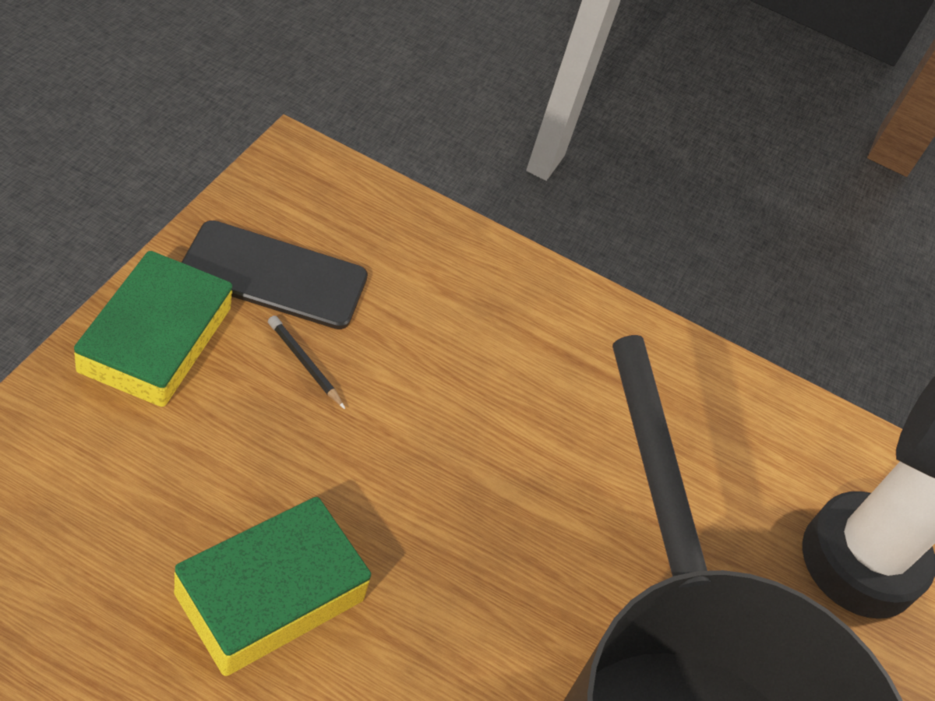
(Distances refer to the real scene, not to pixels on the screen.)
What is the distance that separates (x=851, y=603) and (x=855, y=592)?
0.014m

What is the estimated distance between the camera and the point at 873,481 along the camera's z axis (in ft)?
3.101

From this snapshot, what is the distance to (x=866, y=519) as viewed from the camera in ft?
2.739

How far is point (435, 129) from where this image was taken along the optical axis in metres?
2.365

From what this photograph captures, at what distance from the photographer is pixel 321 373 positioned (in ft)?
2.917

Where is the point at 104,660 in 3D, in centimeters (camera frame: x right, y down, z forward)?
(-22.7, 19.4, 72.7)

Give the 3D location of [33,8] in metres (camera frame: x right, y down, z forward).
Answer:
(-0.874, -0.688, 2.343)

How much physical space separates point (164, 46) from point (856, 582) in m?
1.926

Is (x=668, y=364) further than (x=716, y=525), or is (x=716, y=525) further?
(x=668, y=364)

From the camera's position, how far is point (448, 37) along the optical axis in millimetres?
2565

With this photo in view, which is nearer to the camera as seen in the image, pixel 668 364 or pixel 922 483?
pixel 922 483

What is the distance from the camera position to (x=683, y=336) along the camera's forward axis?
1.003 m

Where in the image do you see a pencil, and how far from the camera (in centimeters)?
(305, 359), 89.4 centimeters

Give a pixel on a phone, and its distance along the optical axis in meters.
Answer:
(279, 273), 0.942 meters

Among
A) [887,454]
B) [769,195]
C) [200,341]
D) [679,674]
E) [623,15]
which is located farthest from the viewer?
[623,15]

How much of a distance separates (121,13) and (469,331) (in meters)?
1.737

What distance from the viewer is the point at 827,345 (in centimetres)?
221.1

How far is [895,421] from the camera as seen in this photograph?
212.5 centimetres

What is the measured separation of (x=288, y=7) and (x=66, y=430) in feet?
6.151
